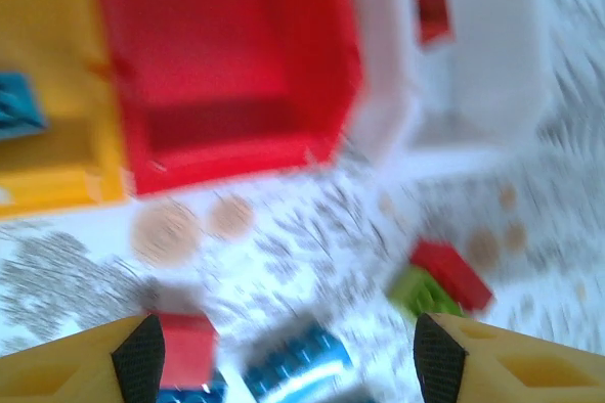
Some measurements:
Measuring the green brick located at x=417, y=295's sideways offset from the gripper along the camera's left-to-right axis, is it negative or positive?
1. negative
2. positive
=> 2.
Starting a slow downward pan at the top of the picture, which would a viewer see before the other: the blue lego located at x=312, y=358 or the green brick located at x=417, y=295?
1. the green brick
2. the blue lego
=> 1.
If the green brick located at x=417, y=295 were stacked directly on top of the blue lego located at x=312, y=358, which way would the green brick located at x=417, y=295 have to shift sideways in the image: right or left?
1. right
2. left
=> 2.
